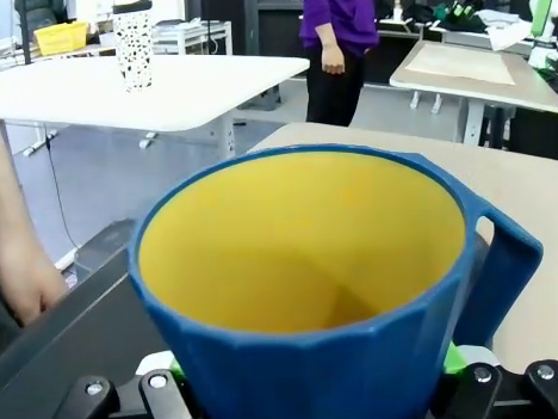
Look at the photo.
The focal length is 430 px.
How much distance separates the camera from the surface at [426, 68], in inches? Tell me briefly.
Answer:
The depth is 57.9in.
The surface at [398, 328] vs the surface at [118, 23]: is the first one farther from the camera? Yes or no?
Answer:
No
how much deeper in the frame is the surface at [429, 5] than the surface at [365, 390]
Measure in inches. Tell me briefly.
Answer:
Around 135.5in deeper.
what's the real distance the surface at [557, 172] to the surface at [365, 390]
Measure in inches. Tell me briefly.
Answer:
It comes to 19.9in.
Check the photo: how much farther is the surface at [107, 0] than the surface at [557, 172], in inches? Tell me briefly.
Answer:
110.3in, approximately.
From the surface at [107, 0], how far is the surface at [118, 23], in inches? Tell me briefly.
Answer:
Just about 122.9in.
